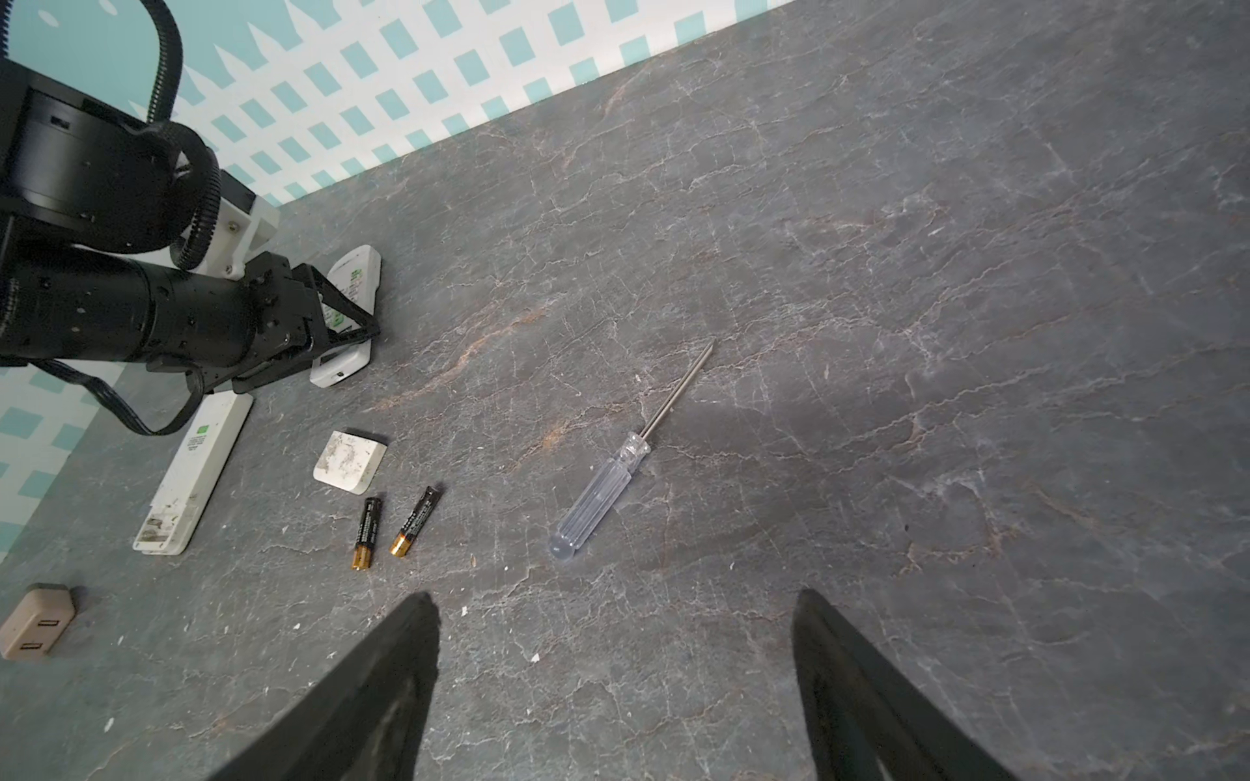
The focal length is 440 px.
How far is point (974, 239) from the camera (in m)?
0.23
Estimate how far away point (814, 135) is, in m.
0.31
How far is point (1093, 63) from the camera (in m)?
0.26
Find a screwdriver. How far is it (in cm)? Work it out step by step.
Pixel: (609, 481)
Endpoints: (554, 556), (709, 344)
Apparent span = √((709 − 554)² + (556 − 344)²) = 263 px
Physical span ≈ 14.6 cm
Depth = focal length × physical span / apparent span = 440 × 14.6 / 263 = 24.4 cm
